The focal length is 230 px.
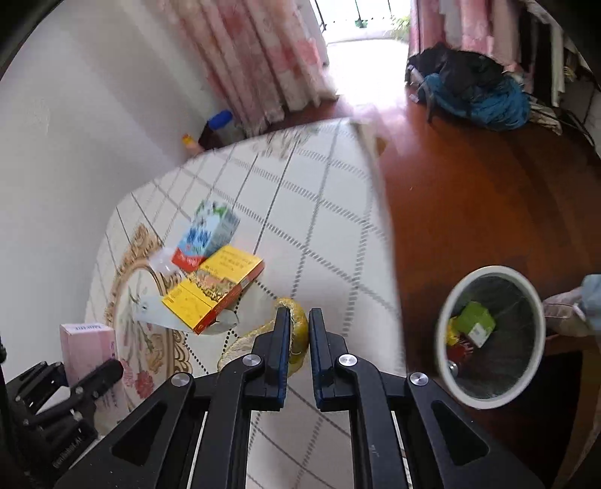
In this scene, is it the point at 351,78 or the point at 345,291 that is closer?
the point at 345,291

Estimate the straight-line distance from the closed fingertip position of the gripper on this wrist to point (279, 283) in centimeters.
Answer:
9.8

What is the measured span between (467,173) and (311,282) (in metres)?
0.806

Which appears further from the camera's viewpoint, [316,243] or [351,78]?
[351,78]

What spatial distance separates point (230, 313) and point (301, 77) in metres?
1.125

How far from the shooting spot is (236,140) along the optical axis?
1.021 metres

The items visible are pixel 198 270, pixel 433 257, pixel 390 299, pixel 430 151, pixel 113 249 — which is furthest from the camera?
pixel 430 151

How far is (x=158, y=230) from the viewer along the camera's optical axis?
31.7 cm

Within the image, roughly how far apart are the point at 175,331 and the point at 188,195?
0.206 m

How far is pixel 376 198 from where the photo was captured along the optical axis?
239mm

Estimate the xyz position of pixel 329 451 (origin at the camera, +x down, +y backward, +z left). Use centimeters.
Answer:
(16.9, -14.6, -2.5)

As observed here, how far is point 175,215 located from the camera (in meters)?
0.317

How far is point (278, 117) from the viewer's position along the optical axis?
1.025 meters

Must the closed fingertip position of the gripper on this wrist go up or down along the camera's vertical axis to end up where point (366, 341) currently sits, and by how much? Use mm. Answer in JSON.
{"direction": "down", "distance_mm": 36}

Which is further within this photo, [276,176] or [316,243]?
[276,176]

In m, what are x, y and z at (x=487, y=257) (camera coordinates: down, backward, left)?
(0.008, -0.526, -0.562)

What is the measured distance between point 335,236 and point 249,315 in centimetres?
11.6

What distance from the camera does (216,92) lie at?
0.830 metres

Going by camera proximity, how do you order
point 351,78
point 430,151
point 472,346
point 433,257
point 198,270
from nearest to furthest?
point 198,270 → point 472,346 → point 433,257 → point 430,151 → point 351,78

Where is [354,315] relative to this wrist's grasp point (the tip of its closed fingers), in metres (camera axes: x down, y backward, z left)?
(0.015, -0.063, -0.046)

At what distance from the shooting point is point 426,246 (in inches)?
23.78

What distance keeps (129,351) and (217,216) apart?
245 mm

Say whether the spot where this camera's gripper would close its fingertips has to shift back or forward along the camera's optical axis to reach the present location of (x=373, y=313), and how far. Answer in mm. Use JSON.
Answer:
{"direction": "forward", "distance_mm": 59}

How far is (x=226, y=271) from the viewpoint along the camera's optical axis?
0.220 m

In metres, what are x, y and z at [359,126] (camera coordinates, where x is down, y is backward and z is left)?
(-0.191, -0.299, -0.089)

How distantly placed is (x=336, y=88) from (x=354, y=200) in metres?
1.231

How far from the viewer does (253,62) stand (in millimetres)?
742
